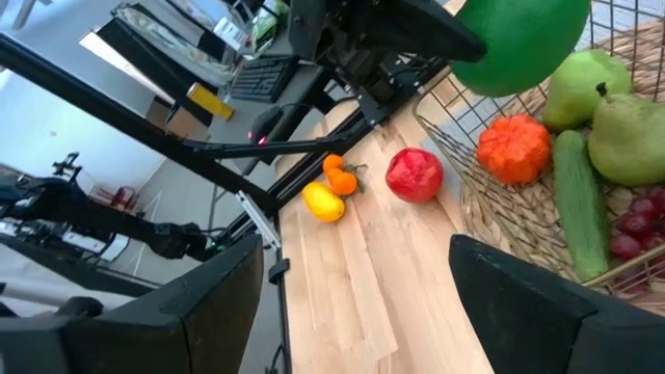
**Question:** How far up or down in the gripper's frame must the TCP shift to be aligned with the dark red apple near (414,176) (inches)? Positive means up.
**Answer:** -3.5

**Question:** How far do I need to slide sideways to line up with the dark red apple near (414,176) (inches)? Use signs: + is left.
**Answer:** -4.1

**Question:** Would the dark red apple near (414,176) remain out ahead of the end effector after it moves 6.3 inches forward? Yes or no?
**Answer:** yes

